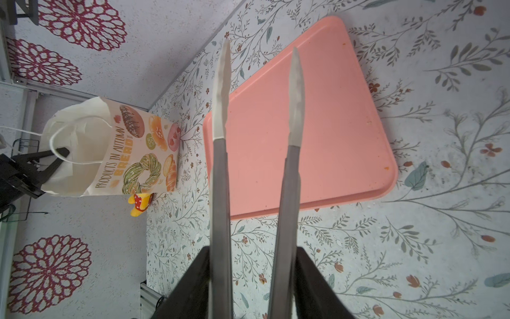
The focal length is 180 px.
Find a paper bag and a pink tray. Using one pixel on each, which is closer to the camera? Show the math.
Paper bag: pixel (133, 150), depth ≈ 43.3 cm
Pink tray: pixel (348, 165), depth ≈ 25.6 cm
Comparison: 25.6 < 43.3
Answer: pink tray
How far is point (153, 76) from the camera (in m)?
0.706
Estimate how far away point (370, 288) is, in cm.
23.0
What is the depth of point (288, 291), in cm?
7.5
